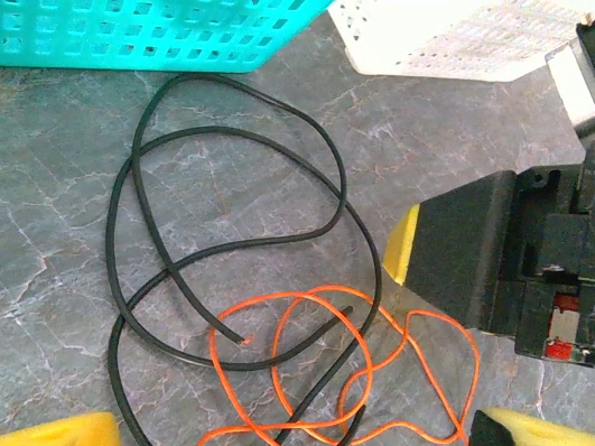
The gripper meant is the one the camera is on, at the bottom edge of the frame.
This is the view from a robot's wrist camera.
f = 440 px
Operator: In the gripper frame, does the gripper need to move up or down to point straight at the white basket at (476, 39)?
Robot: It's up.
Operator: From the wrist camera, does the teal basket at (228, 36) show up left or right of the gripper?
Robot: It's left for the teal basket at (228, 36).
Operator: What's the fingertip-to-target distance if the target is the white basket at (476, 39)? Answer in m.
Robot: It's 0.275 m.
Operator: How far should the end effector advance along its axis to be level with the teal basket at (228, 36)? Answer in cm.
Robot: 15.7 cm forward.
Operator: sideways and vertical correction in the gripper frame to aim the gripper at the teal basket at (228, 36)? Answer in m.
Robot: Move the gripper 0.030 m left and 0.081 m up.
